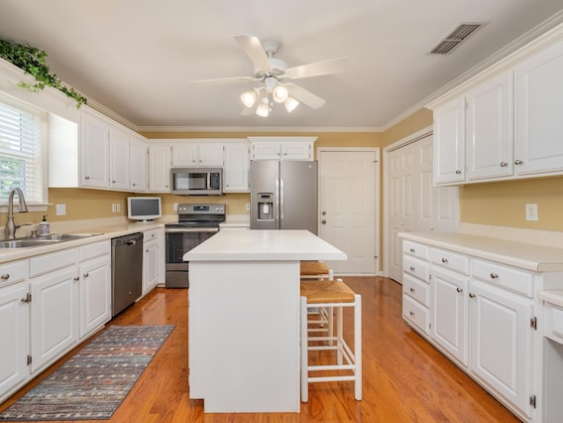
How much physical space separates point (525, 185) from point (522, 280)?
106cm

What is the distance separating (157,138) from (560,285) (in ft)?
16.4

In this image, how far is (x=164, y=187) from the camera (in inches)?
174

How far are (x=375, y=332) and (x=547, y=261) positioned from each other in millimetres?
1608

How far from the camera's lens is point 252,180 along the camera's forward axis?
416 centimetres

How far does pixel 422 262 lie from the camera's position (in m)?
2.52

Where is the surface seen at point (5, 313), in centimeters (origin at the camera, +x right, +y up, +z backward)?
(-158, -58, -158)

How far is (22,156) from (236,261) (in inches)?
90.2

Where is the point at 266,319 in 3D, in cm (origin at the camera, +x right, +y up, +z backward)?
(-9, -62, -165)

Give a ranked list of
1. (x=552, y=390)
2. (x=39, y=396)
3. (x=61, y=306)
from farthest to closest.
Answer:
(x=61, y=306), (x=39, y=396), (x=552, y=390)

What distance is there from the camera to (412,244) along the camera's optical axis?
8.79ft

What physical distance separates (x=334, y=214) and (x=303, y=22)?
323 cm

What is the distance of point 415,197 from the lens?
3993mm

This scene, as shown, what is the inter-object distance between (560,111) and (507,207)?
0.95 meters

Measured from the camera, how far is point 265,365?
5.38ft

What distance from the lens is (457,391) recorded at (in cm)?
188

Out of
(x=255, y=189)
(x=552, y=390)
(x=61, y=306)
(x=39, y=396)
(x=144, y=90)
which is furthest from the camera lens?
(x=255, y=189)

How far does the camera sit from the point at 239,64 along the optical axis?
2.61 metres

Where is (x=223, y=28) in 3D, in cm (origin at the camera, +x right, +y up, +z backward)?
(-43, 134, -209)

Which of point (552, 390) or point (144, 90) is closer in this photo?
point (552, 390)

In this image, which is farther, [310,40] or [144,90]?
[144,90]

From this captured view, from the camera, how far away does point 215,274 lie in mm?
1621

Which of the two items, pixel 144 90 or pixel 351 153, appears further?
pixel 351 153
